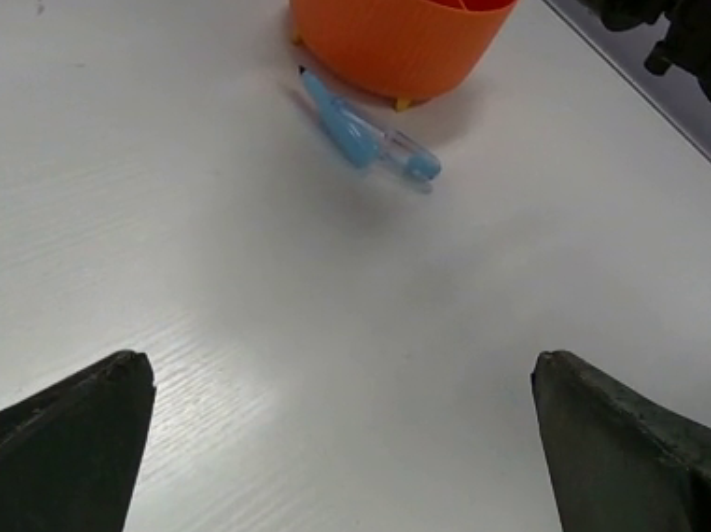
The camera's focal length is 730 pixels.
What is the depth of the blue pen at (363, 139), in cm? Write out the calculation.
Physical size ≈ 9.4 cm
Edge pixels: (312, 103), (429, 186)
Size in the image = sqrt((429 - 312)^2 + (186 - 103)^2) = 143 px
Distance from the camera = focal length * physical size / size in the image = 730 * 9.4 / 143 = 48.0 cm
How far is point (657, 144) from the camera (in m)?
0.632
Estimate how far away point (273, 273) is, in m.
0.398
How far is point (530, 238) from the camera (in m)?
0.498
